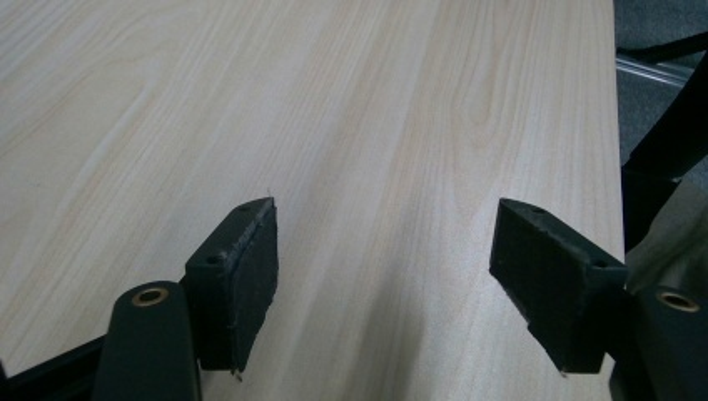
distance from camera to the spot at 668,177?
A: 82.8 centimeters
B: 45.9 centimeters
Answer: B
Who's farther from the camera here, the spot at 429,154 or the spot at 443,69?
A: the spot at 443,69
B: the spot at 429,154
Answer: A
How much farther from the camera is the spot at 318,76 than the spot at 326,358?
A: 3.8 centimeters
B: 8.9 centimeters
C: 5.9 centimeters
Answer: C
